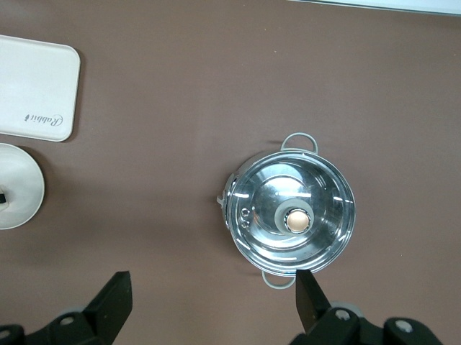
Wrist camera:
| the lidded pot near <289, 211> forward offset from the jaw tips along the gripper's axis | 31.9 cm. |
| sideways move to the lidded pot near <289, 211> | Right by 11.4 cm. |
